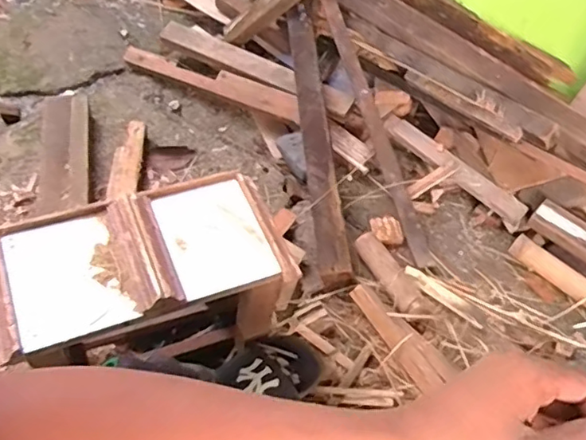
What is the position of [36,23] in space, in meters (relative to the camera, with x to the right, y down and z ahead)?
(-0.728, -0.557, 1.589)

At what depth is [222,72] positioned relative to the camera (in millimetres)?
1374

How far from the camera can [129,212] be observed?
75.8 centimetres

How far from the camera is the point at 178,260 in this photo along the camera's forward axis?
2.448 ft

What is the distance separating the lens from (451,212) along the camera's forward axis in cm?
122.3

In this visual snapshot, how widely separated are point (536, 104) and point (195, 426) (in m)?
1.075

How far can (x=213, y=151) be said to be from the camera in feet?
4.223

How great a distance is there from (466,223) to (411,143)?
0.771 ft

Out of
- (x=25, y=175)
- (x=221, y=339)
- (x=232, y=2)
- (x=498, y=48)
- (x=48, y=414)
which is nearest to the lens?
(x=48, y=414)

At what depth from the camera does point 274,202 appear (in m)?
1.202

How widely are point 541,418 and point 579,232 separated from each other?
0.922m

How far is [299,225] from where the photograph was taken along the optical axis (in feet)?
3.800

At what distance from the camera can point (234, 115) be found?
54.49 inches

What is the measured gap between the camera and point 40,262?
2.404ft

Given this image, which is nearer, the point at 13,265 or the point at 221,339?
the point at 13,265

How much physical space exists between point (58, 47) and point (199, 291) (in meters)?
1.080

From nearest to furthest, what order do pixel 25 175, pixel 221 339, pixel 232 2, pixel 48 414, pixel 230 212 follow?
pixel 48 414 → pixel 230 212 → pixel 221 339 → pixel 25 175 → pixel 232 2

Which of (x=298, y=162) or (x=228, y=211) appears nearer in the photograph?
(x=228, y=211)

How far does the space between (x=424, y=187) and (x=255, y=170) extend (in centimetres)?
38.1

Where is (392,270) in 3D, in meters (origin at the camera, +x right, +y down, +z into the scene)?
(0.186, 0.095, 1.049)

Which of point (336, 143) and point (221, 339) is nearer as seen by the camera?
point (221, 339)

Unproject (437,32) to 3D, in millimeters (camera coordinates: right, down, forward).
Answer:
(322, -418, 1250)

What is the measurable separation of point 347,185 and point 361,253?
22.9 cm
